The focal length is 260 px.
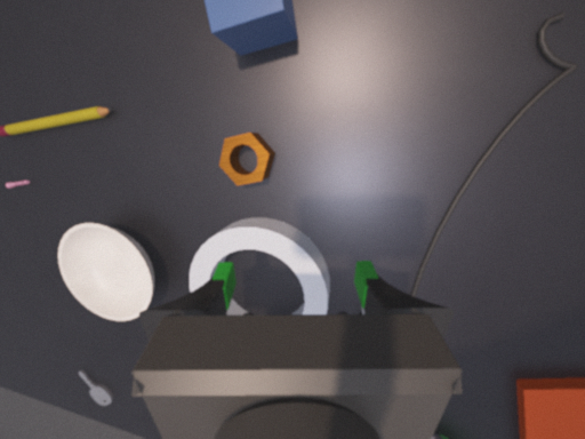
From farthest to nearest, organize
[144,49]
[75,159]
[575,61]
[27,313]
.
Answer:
1. [27,313]
2. [75,159]
3. [144,49]
4. [575,61]

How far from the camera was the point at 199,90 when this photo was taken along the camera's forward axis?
0.186 meters

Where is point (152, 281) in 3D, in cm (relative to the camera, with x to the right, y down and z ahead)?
(-11.6, 5.2, 21.8)

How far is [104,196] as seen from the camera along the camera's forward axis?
0.750 feet

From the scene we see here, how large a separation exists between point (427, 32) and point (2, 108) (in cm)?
33.3

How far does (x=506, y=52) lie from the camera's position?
0.146 meters

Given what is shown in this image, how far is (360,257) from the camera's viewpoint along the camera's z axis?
0.649 ft

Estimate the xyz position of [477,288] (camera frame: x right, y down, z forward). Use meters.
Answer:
(0.132, 0.049, 0.187)

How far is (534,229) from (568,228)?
0.018 m

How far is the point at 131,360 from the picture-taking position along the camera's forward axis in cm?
28.3

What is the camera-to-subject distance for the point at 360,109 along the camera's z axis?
169 millimetres

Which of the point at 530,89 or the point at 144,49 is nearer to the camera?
the point at 530,89

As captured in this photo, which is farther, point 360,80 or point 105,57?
point 105,57

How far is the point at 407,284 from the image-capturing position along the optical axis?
0.196 metres

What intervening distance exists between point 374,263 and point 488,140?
107mm

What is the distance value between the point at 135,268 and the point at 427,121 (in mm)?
262

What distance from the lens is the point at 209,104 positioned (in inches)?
7.39
